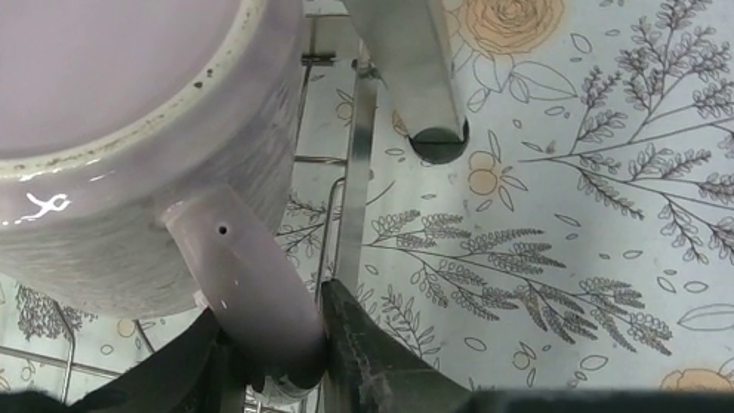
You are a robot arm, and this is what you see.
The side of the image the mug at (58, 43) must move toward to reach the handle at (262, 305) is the right.
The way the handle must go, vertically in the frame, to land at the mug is up.
